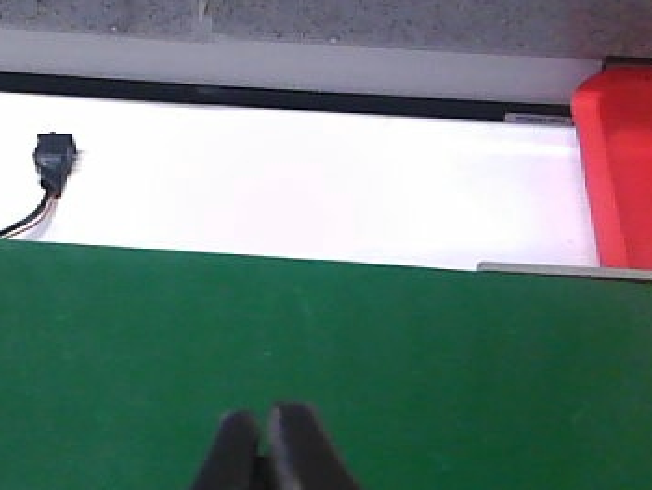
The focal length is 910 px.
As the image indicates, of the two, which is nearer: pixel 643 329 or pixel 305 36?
pixel 643 329

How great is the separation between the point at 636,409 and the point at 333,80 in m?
0.28

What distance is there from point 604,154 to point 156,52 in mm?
256

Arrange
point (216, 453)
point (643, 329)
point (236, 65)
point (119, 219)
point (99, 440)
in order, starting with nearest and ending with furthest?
point (216, 453)
point (99, 440)
point (643, 329)
point (119, 219)
point (236, 65)

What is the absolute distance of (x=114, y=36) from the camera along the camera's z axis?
1.684 feet

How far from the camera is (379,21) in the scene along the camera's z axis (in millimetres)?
488

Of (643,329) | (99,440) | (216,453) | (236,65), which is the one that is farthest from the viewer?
(236,65)

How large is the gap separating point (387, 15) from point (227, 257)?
0.590 feet

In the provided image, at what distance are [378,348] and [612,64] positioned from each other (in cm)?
24.6

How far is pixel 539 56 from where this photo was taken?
20.01 inches

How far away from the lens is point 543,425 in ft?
1.10

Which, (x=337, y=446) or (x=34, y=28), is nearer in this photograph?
(x=337, y=446)

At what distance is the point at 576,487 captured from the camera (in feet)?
1.05

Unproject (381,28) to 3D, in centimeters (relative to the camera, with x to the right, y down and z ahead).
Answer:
(3.0, -11.6, 49.1)

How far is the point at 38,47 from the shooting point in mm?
538

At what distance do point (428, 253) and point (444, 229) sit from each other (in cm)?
1.9

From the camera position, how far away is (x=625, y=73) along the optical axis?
0.51 meters

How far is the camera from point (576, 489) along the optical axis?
319 millimetres

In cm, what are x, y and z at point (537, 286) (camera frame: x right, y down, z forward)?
(8.4, 1.7, 37.3)

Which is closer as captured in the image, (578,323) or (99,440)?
(99,440)

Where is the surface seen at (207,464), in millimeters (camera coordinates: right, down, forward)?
(-13, 24, 98)

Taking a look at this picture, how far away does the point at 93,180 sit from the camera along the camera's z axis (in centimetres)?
50.8

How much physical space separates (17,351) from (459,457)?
171mm
